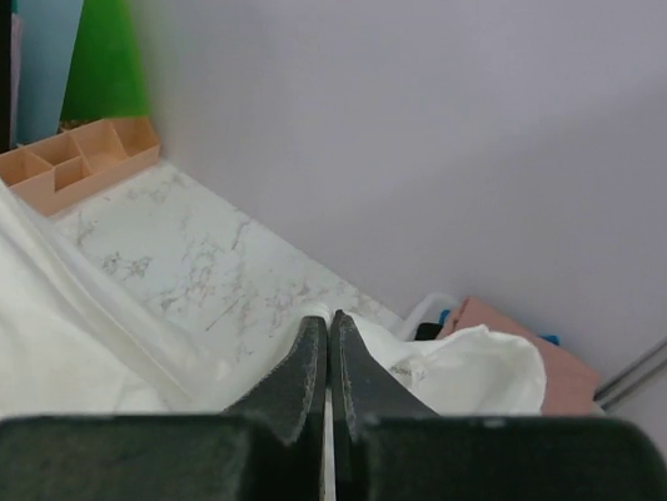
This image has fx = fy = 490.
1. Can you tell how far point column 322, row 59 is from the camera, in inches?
28.9
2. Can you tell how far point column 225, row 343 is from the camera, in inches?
28.2
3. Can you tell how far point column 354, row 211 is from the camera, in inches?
32.8
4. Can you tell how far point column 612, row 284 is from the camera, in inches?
27.6
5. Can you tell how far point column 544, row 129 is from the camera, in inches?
25.4
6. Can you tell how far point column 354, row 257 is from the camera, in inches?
34.6
